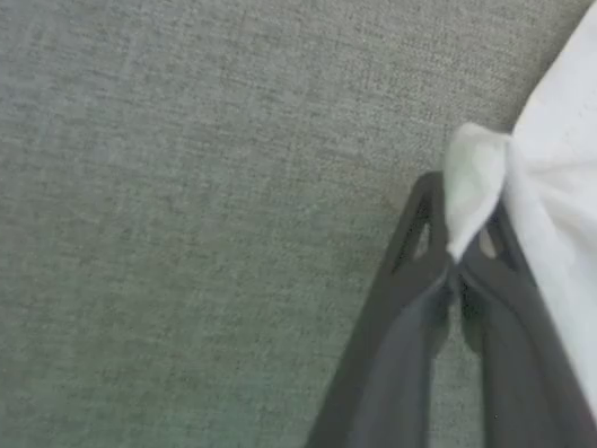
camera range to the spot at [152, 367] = 12 centimetres
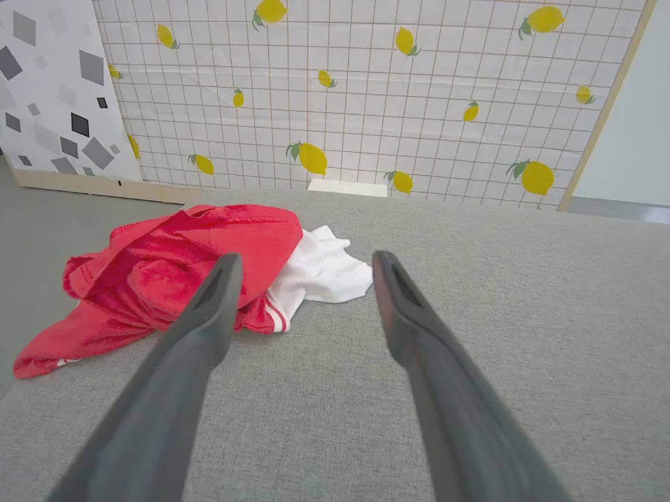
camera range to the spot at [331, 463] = 20 centimetres
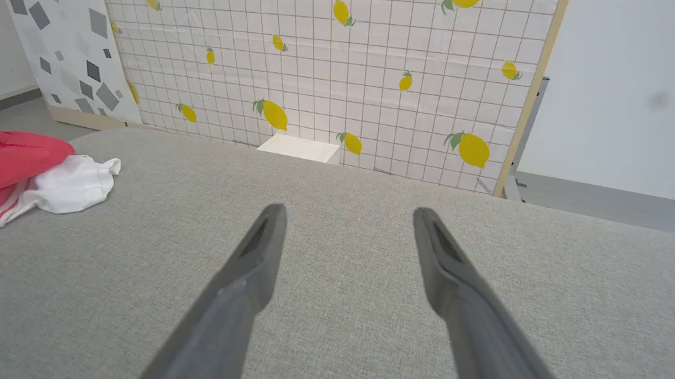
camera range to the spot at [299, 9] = 83 centimetres
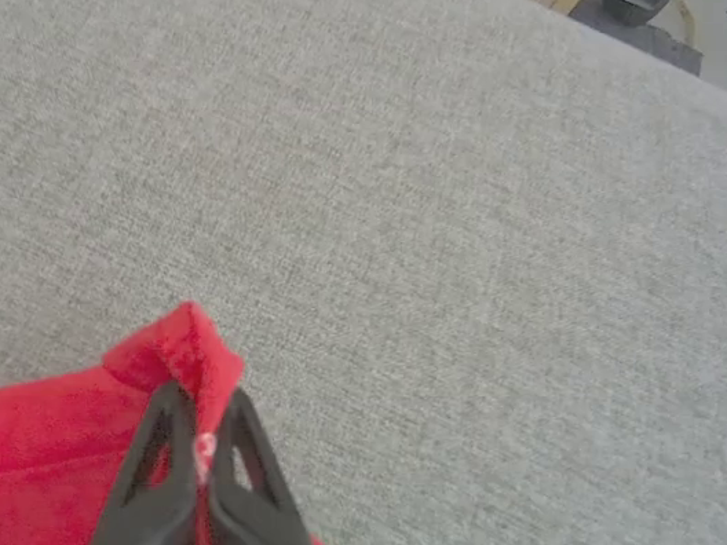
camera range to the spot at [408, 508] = 15 centimetres
